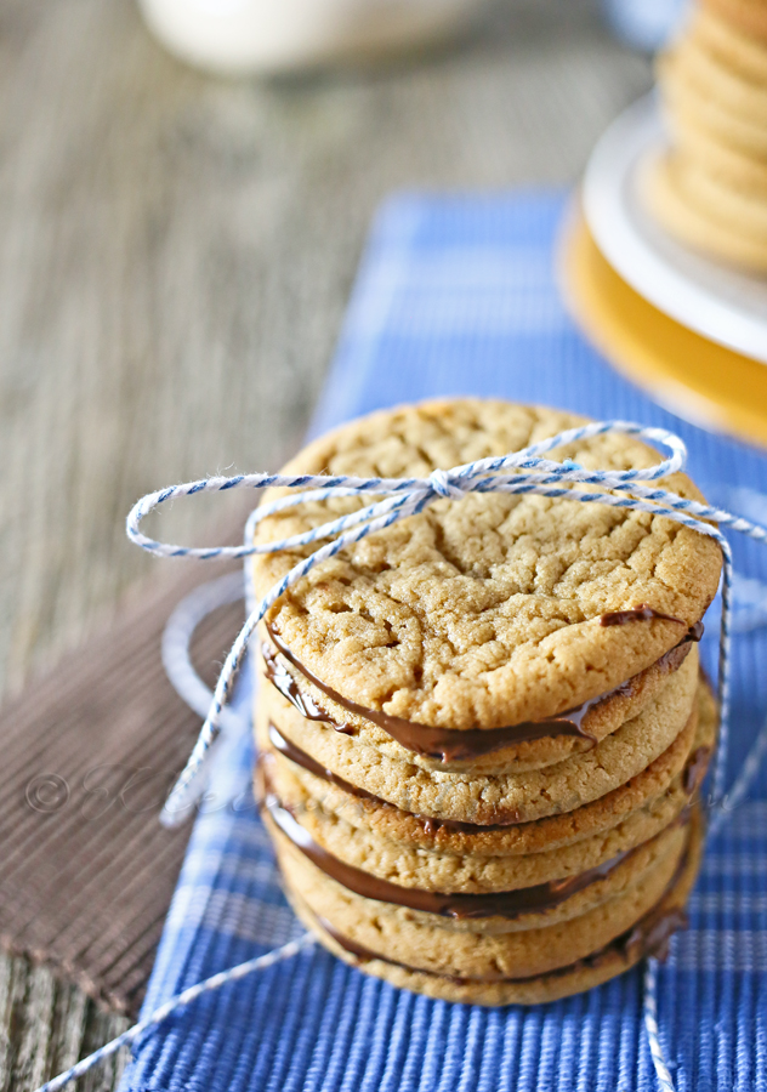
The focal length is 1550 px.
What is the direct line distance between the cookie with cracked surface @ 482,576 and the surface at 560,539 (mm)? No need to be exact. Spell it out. fourteen millimetres
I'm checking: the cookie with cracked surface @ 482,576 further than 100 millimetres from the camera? yes
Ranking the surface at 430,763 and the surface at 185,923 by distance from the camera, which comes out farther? the surface at 185,923
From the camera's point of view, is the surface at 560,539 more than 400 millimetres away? no
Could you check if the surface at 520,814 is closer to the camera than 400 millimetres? yes
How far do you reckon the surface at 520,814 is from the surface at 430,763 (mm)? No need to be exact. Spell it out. sixteen millimetres
